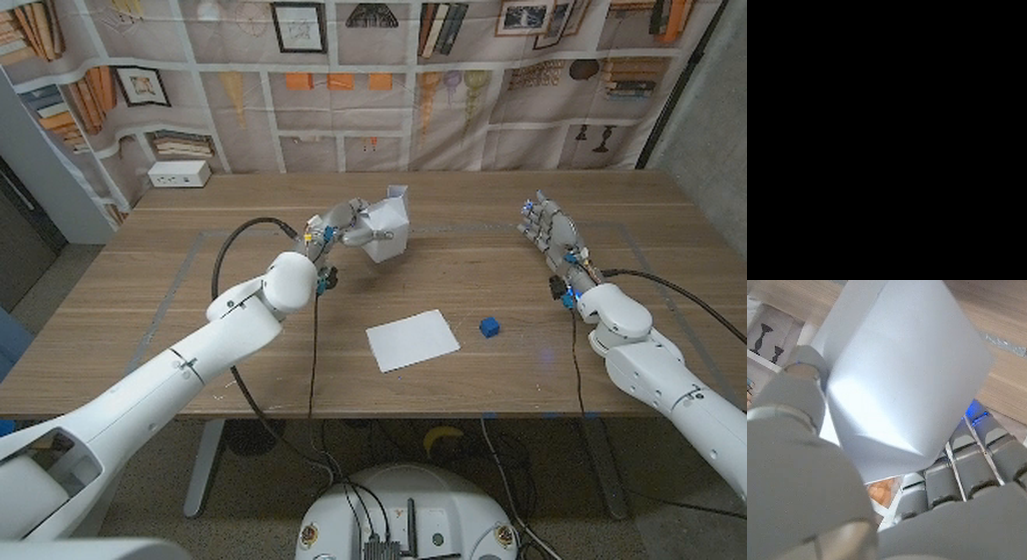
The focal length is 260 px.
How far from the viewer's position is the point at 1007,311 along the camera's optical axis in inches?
8.44

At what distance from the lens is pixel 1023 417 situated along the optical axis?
0.439 m

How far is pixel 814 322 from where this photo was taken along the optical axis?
0.659 metres

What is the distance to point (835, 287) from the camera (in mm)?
388

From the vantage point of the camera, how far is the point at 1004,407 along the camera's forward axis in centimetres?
44.3

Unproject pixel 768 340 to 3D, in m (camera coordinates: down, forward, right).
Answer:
(-0.185, 0.764, -0.295)

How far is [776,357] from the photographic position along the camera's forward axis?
0.744m

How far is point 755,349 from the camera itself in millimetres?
777

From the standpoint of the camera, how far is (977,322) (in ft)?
0.836

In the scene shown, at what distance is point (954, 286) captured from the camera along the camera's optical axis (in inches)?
9.03
